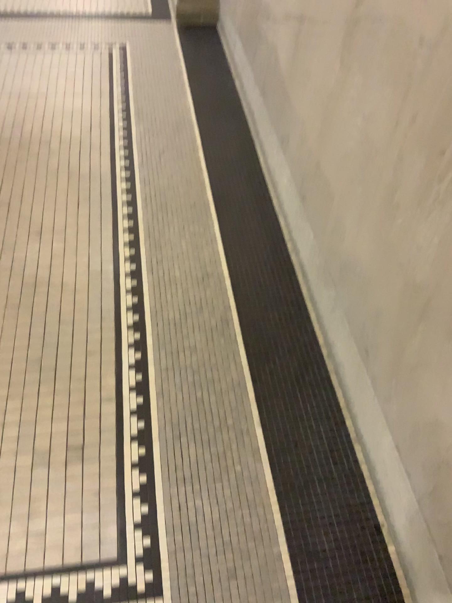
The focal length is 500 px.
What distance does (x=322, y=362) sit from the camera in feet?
5.49

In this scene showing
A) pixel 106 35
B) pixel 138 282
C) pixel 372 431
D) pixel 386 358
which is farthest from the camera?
pixel 106 35

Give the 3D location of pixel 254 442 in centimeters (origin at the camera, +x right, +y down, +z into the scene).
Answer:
(8, 42, 146)

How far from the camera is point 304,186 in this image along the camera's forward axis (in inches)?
69.3

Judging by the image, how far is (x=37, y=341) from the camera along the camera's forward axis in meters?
1.63

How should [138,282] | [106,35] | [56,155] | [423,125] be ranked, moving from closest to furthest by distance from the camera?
[423,125] → [138,282] → [56,155] → [106,35]

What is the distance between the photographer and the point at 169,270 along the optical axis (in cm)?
187

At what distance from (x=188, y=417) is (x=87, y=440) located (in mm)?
296

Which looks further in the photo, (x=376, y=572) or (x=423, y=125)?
(x=376, y=572)

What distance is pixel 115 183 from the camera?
2172mm

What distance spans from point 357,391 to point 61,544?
886 millimetres

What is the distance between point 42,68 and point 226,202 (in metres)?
1.45

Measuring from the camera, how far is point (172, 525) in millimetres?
1300

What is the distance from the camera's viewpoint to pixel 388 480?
1.30 metres

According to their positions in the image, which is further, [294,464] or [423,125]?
[294,464]

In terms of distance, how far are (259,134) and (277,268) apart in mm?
761

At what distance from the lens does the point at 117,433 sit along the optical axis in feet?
4.73

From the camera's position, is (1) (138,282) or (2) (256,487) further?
(1) (138,282)

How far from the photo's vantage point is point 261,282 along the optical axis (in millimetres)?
1874

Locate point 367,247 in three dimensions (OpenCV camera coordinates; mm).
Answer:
(364, -136, 1301)

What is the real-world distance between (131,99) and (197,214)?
3.12 feet

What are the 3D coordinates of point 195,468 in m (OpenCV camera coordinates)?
(-0.09, 0.47, 1.40)

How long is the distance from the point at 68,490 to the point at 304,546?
0.64 m
